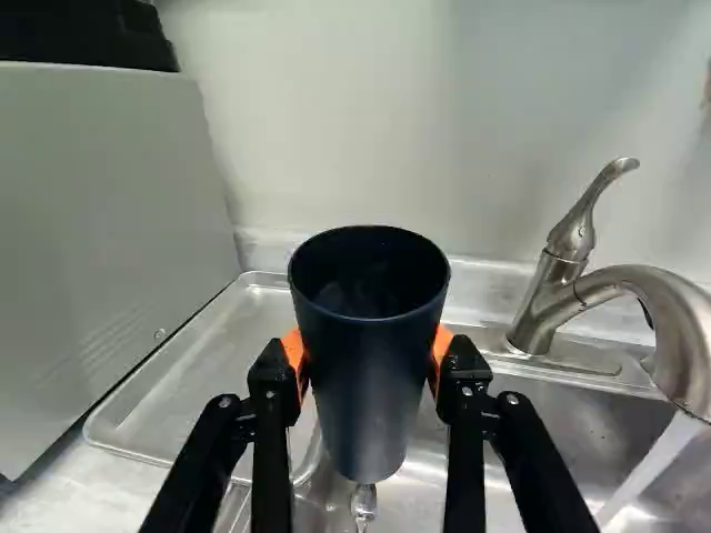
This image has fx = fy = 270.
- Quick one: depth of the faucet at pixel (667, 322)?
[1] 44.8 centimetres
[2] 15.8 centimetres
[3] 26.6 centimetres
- 2
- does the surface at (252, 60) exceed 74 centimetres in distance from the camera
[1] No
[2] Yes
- 1
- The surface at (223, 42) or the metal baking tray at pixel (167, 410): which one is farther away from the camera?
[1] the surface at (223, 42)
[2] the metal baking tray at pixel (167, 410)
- 1
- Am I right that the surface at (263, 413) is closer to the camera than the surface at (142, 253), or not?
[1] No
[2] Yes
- 2
